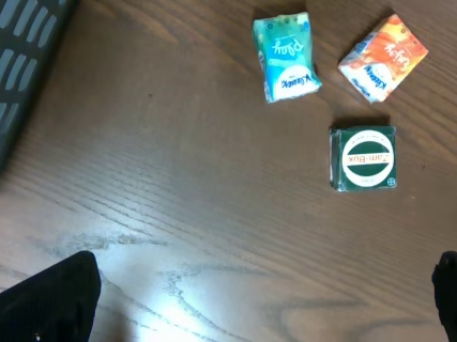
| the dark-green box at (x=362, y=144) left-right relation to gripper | right |
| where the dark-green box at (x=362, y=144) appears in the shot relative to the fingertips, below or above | above |
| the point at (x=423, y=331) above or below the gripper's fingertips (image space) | below |
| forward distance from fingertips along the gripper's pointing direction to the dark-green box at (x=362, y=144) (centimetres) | 23.8 |
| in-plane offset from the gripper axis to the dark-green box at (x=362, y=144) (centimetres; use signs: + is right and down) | [9.6, 7.3] |
